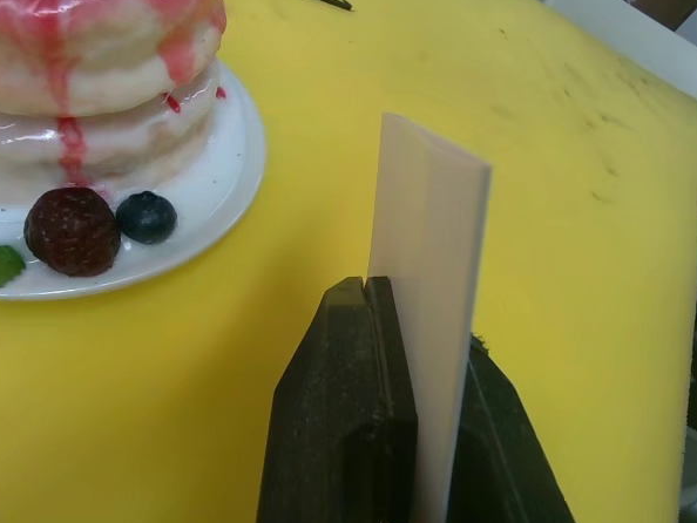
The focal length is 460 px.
> Tell me how far into the scene point (67, 231) sits, measured from the camera.
3.5 inches.
> Compare point (249, 198) with point (22, 269): which one is closer to the camera?
Point (22, 269).
> Is point (232, 183) in excess of 10 inches from the lens? Write 1 for yes and 0 for no.
0
> What is the distance between the camera and point (63, 426)?
3.7 inches.
